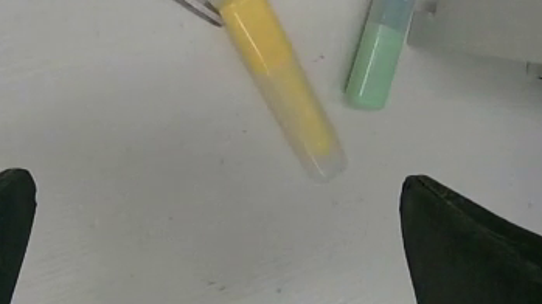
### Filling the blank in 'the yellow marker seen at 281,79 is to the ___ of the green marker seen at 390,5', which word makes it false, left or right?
right

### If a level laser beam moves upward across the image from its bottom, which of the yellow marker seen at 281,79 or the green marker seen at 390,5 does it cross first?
the yellow marker

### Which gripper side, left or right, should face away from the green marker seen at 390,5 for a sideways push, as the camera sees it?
left

